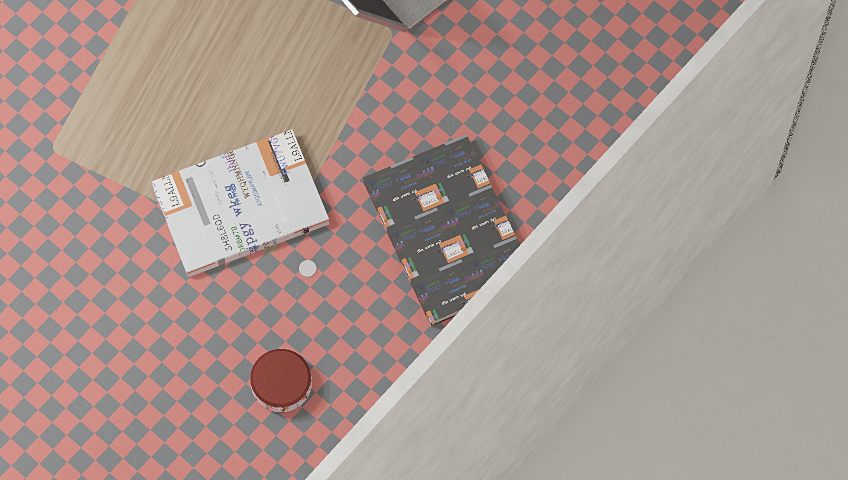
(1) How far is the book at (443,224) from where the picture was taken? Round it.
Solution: ~4.2 m
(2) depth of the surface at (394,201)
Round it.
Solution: ~4.3 m
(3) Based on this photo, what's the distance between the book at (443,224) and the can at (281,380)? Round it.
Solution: ~0.3 m
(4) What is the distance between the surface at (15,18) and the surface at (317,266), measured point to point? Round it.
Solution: ~0.6 m
